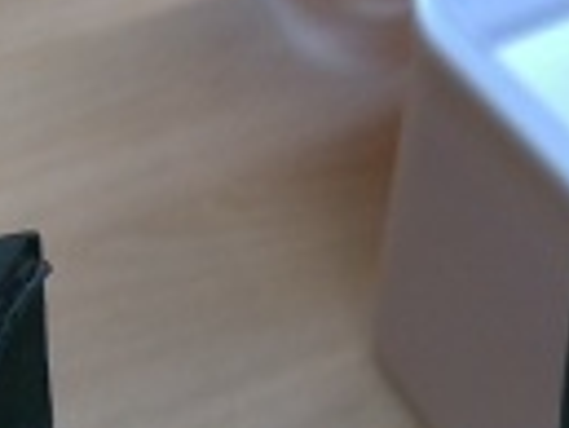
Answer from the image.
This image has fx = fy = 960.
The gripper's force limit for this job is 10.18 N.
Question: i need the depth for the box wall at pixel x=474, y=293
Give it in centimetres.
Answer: ~22.4 cm

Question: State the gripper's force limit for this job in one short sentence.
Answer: The gripper's force limit is 10.18 N.

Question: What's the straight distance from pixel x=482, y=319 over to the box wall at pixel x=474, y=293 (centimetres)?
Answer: ~0.7 cm

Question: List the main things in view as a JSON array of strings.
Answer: ["wood-grain surface", "pinkish-brown box with a pale rim", "dark gripper finger"]

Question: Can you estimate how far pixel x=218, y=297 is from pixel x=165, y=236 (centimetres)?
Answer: ~3.0 cm

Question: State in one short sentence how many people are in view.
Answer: There are no people in view.

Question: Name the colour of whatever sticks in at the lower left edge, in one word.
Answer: Black

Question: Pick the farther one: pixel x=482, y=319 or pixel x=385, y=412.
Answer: pixel x=385, y=412

